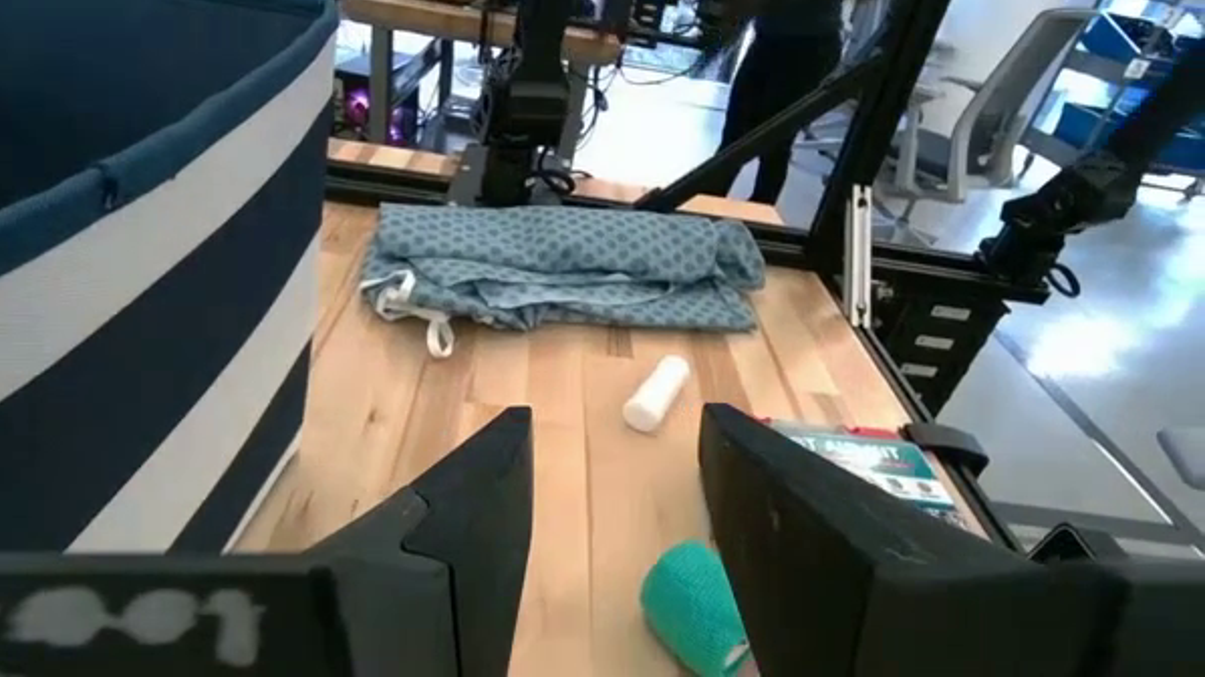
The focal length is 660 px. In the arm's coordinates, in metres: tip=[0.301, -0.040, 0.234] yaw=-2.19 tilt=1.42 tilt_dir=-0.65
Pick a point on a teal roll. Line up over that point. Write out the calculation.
Teal roll: at (688, 599)
Spot straight below the gripper: below the image
Offset right in the image ≈ 0.083 m
Offset up in the image ≈ 0.128 m
Image right, in the arm's axes = (cos(yaw), sin(yaw)) = (cos(-2.19), sin(-2.19)) = (-0.580, -0.814)
Image up, in the arm's axes = (-sin(yaw), cos(yaw)) = (0.814, -0.580)
Move = offset right × image right + offset up × image up = 0.083 × (-0.580, -0.814) + 0.128 × (0.814, -0.580) = (0.056, -0.142) m
Target = tip + move = (0.301, -0.040) + (0.056, -0.142) = (0.357, -0.182) m
Length of the move = √(0.056² + (-0.142)²) = 0.153 m
Already lined up (within 0.02 m)? 0.153 ≥ 0.02, so no
